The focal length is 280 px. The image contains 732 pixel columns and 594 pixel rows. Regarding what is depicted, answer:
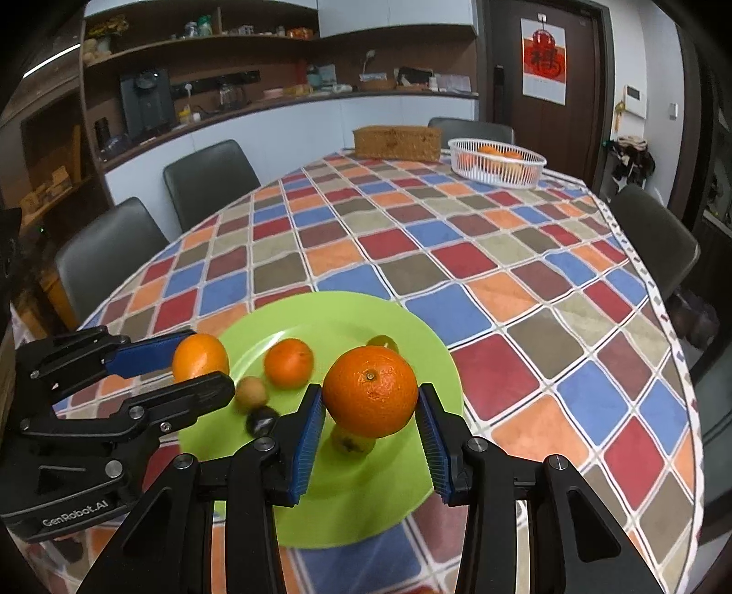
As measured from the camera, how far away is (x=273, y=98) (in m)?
1.28

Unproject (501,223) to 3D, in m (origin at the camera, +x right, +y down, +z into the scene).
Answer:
(0.219, -0.152, 0.417)

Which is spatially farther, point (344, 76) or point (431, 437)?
point (344, 76)

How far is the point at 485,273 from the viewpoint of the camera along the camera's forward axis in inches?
12.56

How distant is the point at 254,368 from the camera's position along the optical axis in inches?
9.09

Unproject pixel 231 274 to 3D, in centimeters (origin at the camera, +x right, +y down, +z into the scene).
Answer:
(-19.4, -5.7, 35.7)

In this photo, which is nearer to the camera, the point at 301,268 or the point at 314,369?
the point at 314,369

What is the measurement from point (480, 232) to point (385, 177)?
0.33 metres

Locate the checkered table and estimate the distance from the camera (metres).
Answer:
(457, 255), 0.349 metres

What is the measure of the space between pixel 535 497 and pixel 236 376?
0.764ft

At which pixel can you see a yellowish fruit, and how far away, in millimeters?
[250,391], 193 millimeters

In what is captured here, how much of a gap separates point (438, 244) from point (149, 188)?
101.9 cm

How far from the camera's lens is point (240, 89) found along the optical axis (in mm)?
1110

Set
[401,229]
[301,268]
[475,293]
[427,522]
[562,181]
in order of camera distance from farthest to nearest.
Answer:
[562,181]
[401,229]
[301,268]
[475,293]
[427,522]

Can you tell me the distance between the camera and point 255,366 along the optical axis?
23.3cm

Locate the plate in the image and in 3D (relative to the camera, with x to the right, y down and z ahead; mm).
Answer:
(320, 315), at (-47, 0, 262)

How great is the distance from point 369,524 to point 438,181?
0.64 metres

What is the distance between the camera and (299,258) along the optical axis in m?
0.37

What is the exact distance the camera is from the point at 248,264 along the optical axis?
370 mm

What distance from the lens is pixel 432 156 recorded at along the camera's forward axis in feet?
2.33
